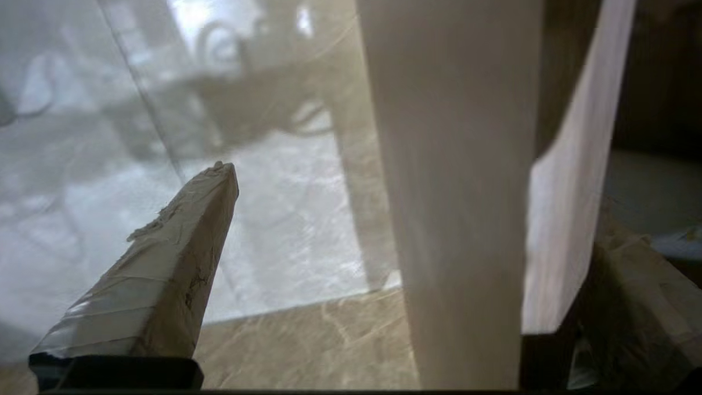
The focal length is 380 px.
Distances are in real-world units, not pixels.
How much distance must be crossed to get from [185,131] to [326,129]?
0.19 m

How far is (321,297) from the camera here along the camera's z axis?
667mm

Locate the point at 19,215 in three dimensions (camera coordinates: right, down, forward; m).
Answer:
(-0.495, 0.027, 0.554)

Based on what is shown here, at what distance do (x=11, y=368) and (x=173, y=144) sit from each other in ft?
1.83

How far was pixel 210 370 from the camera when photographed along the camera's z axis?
60.6 cm

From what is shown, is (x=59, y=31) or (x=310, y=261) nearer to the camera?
(x=59, y=31)

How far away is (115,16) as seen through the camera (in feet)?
1.42

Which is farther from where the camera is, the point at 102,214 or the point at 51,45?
the point at 102,214

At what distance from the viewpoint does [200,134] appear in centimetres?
50.6

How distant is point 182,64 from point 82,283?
427mm

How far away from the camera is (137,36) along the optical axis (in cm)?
44.3

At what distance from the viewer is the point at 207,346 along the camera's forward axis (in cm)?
64.6

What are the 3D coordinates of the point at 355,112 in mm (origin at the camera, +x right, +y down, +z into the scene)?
(6, -114, 503)

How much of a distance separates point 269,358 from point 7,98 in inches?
19.93

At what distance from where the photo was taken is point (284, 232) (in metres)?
0.59

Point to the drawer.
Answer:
(457, 187)

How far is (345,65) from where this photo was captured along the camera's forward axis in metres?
0.47
